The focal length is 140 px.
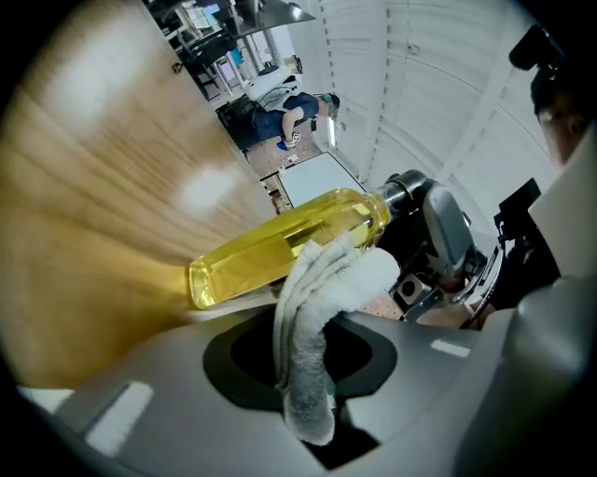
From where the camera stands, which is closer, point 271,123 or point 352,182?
point 271,123

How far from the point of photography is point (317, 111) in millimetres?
993

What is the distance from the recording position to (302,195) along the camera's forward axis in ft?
5.895

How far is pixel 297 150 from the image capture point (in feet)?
14.775

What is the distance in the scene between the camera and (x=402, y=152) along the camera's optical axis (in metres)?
1.944

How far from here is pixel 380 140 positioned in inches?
90.00

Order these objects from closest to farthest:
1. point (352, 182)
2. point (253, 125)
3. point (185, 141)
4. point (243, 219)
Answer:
point (185, 141) → point (243, 219) → point (253, 125) → point (352, 182)

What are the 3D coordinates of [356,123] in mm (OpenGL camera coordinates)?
(1361, 2619, -2603)

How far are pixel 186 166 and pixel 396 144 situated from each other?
121.21 inches

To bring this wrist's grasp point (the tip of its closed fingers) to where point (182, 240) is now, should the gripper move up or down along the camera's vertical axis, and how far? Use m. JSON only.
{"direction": "up", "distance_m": 0.049}

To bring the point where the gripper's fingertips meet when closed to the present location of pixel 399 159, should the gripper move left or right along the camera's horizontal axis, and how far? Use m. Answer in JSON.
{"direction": "right", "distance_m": 1.894}

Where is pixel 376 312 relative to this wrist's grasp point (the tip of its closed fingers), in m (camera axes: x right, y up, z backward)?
(1.564, -1.477, -2.302)

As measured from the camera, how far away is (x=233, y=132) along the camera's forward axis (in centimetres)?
98.3

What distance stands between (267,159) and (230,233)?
211.56 inches

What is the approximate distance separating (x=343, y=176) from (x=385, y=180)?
5.863 feet

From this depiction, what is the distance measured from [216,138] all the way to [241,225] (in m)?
0.261

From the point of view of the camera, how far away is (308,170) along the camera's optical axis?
1.943m

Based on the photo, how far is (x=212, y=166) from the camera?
221mm

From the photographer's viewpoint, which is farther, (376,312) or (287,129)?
(376,312)

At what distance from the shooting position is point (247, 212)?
0.317m

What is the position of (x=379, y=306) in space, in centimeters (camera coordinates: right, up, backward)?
(163.8, -142.7, -244.1)

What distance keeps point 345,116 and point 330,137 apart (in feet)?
2.138

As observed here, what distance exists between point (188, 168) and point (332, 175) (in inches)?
76.03

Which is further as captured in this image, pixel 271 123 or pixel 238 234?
pixel 271 123

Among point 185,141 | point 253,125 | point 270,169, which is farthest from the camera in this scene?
point 270,169

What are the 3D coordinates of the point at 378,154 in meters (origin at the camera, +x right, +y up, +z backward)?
(1.753, 1.801, -2.580)

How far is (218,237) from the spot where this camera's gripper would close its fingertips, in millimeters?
134
